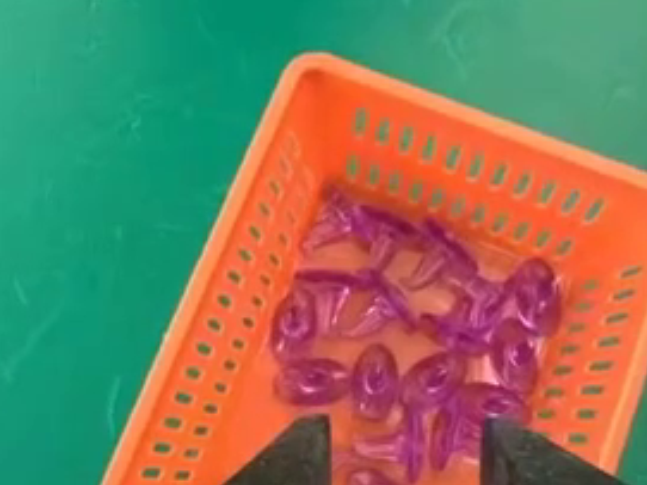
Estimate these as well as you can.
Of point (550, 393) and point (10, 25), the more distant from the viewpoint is point (10, 25).
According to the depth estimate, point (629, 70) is 271 mm from the camera.
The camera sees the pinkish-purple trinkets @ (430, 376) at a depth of 238 mm.
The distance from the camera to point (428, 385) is 236 mm.
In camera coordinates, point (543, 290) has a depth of 246 mm.
